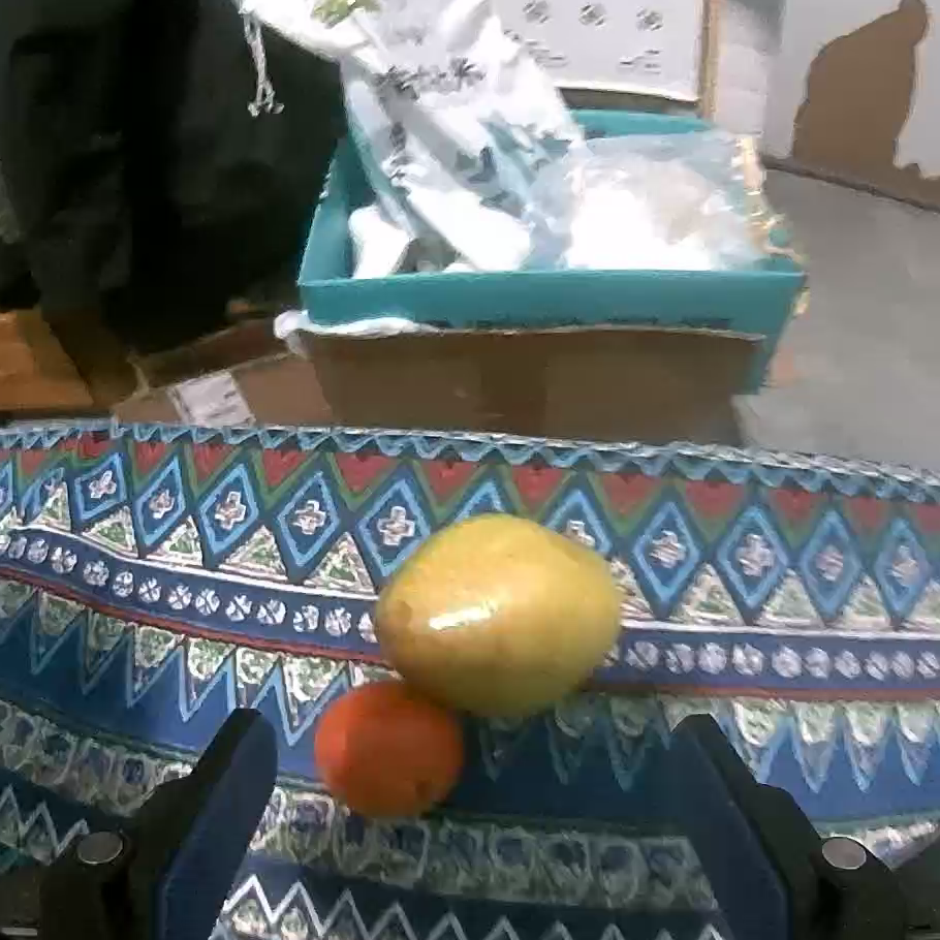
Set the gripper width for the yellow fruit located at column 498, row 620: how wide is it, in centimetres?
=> 6.8 centimetres
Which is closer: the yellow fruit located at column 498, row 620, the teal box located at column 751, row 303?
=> the yellow fruit
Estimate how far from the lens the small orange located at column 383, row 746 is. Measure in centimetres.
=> 18.4 centimetres
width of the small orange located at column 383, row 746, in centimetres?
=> 4.7 centimetres
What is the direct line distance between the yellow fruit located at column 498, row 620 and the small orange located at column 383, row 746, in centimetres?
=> 5.2 centimetres
